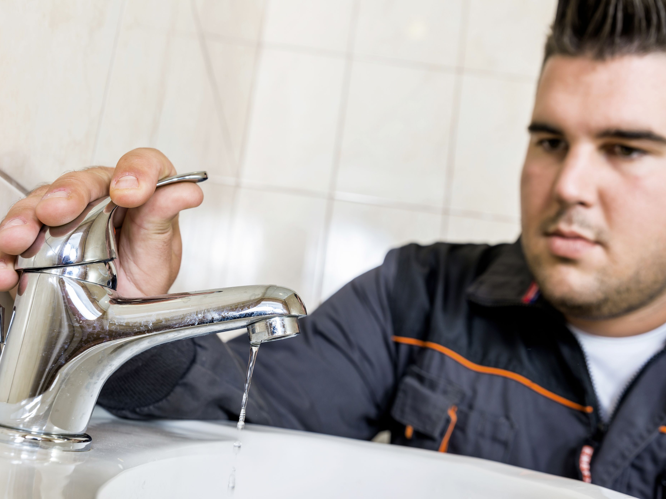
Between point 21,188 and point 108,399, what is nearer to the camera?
point 21,188

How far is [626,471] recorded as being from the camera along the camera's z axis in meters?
0.67

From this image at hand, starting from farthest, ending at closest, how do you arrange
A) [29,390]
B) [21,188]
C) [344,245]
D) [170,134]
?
1. [344,245]
2. [170,134]
3. [21,188]
4. [29,390]

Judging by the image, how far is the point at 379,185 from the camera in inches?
57.8

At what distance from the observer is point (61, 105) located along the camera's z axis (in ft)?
1.24

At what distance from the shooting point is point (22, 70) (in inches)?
12.8

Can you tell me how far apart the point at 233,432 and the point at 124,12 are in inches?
14.4

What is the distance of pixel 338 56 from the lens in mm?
1513

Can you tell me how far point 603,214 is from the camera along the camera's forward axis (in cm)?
77

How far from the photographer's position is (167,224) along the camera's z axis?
1.25ft

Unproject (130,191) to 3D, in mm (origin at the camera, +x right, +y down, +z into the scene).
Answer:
(-113, -33, 308)

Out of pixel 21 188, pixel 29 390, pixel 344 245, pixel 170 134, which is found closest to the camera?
pixel 29 390

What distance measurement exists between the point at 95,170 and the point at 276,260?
3.64ft

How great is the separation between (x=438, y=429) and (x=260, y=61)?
1108 millimetres

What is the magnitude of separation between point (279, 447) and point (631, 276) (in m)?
0.58

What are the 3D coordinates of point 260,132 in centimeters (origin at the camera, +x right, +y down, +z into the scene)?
(-20, -31, 149)

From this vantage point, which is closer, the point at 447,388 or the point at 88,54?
the point at 88,54

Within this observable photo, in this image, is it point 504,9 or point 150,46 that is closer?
point 150,46

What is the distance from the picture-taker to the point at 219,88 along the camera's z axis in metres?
1.03

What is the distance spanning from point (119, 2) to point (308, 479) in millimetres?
413

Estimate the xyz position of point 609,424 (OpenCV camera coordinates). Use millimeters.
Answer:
(339, 215, 694)

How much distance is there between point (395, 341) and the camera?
856 mm

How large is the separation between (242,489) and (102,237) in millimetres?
212
